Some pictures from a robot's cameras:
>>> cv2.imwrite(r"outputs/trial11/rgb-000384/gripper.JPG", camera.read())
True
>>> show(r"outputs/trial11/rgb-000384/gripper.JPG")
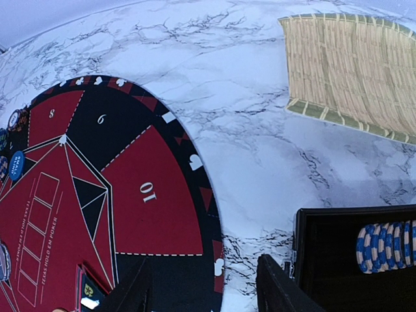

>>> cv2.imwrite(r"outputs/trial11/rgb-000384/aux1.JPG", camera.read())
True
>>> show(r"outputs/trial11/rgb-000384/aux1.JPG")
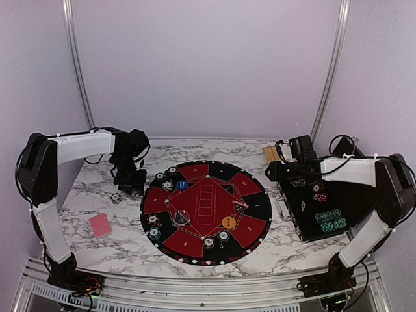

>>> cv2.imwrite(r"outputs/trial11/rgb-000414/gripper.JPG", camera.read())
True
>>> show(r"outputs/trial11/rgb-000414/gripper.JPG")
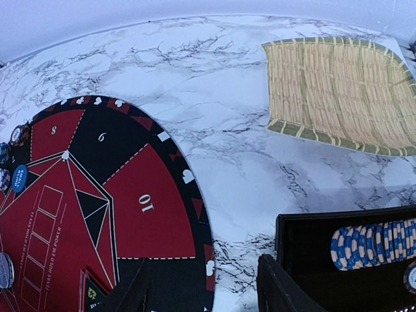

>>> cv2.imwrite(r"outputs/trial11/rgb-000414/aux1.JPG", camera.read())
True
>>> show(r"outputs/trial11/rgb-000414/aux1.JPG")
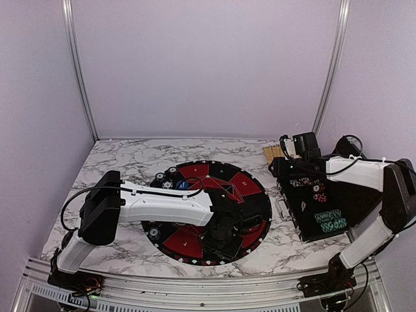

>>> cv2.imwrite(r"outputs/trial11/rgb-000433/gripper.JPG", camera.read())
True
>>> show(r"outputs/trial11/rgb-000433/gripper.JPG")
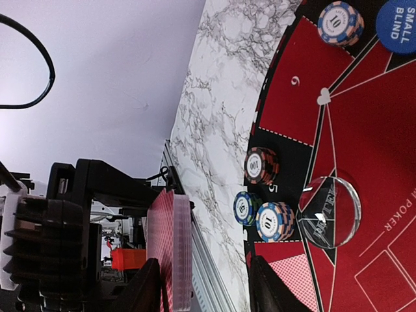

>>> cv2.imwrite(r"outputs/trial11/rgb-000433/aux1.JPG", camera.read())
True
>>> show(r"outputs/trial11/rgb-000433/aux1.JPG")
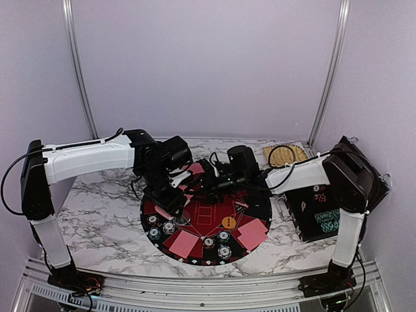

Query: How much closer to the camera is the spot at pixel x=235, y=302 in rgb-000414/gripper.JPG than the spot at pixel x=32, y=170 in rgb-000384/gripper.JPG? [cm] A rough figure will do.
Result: 8 cm
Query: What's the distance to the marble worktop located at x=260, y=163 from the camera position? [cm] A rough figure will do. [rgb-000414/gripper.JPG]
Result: 23 cm
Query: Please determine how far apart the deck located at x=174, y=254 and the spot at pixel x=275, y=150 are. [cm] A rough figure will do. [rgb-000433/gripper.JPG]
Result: 17 cm
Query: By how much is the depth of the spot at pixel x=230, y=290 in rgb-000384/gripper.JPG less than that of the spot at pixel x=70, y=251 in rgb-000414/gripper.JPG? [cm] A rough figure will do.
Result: 6 cm
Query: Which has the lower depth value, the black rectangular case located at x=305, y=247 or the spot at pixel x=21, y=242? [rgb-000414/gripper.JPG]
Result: the black rectangular case located at x=305, y=247
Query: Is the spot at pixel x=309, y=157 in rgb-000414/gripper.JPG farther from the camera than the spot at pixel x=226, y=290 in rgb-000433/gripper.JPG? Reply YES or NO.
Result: NO
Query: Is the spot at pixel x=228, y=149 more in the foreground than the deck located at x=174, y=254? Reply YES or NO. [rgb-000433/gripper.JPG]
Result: NO
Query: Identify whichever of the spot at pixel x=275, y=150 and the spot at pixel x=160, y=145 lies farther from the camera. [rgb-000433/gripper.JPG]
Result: the spot at pixel x=160, y=145
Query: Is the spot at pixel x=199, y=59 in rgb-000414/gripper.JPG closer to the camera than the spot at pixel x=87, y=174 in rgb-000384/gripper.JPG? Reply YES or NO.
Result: NO
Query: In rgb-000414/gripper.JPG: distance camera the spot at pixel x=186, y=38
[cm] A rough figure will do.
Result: 32 cm
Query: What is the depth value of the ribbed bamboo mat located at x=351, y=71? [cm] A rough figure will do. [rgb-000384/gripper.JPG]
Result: 19 cm
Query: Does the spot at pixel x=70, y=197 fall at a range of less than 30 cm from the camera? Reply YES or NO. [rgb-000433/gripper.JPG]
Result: YES
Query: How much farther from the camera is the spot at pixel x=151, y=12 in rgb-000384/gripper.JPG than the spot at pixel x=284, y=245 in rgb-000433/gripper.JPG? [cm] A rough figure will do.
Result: 10 cm
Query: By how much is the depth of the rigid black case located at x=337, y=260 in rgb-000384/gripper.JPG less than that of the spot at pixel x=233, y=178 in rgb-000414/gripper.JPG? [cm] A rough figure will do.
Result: 10 cm
